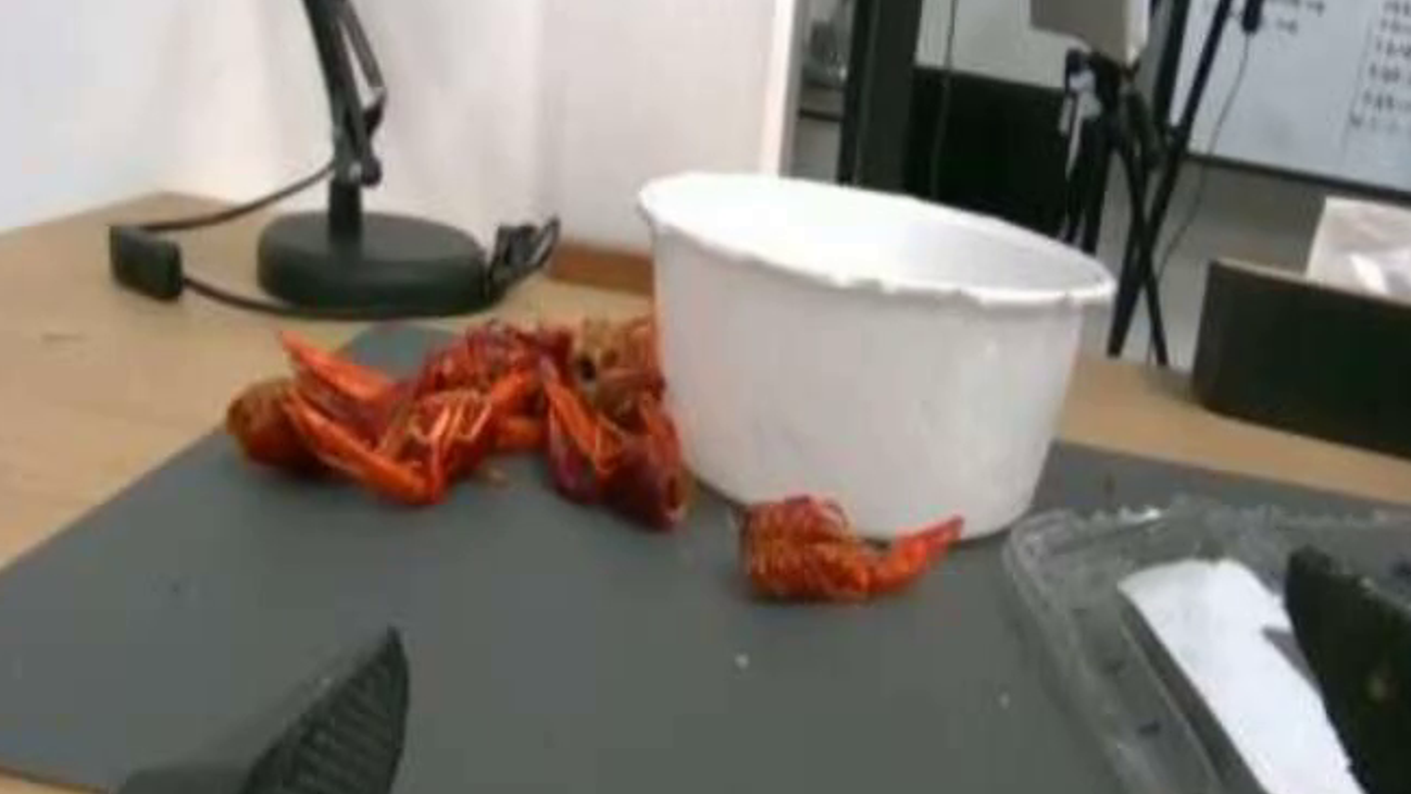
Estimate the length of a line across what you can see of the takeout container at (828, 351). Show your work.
Actual span ≈ 18.1 cm
Edge pixels: (656, 307), (1058, 410)
Span in pixels = √((1058 − 656)² + (410 − 307)²) = 415 px
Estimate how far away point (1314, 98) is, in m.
2.425
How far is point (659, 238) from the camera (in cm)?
46.5
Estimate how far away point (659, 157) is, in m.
0.771
